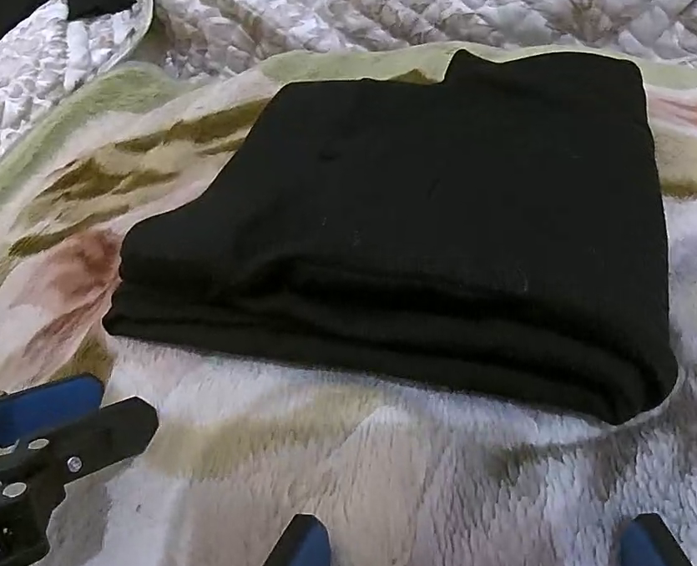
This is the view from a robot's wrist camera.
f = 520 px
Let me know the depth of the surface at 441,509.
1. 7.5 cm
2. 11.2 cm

2

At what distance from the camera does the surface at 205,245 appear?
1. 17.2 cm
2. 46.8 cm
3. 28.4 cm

1

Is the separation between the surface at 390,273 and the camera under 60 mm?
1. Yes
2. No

2

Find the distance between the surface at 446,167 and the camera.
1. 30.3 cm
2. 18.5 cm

2

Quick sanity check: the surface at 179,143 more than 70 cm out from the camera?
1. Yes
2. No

2

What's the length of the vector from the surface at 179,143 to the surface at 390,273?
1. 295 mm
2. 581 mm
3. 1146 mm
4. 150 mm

1

